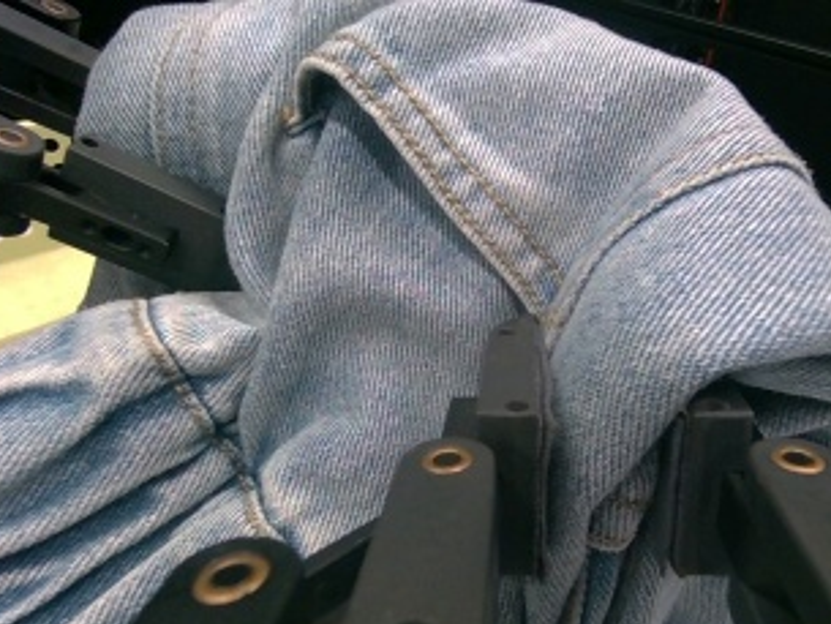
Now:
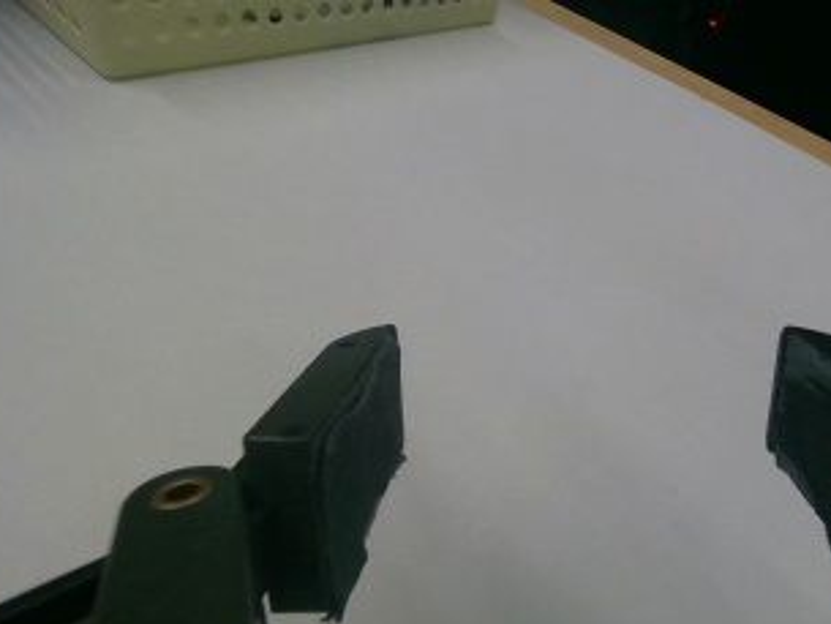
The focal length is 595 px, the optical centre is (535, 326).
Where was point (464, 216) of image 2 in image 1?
out of view
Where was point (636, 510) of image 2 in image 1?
out of view
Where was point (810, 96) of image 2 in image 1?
hidden
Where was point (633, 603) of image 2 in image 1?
out of view
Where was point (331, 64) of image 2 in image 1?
hidden
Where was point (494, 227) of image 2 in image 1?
out of view
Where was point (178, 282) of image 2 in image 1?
out of view
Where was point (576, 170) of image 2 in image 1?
hidden
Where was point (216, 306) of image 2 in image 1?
out of view
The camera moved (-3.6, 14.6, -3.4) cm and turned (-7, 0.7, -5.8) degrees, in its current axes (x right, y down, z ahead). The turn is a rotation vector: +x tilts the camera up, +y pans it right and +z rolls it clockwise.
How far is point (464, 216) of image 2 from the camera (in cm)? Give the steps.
In image 1: out of view, so can't triangulate
Estimated depth ≈ 26.2 cm
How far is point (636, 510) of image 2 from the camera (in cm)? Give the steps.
In image 1: out of view, so can't triangulate
Estimated depth ≈ 17.6 cm
